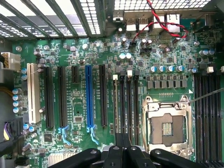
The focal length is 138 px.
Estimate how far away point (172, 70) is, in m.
0.20
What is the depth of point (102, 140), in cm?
21.1
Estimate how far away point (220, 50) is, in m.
0.21
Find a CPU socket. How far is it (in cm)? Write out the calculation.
Position in the image: (168, 126)
Edges: (143, 128), (191, 126)
Size in pixels = √((191 − 143)² + (128 − 126)²) = 48 px
Real size ≈ 7.5 cm
Distance = focal length × real size / size in pixels = 138 × 7.5 / 48 = 21.6 cm
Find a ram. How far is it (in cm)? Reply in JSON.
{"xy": [115, 105], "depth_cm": 20.9}
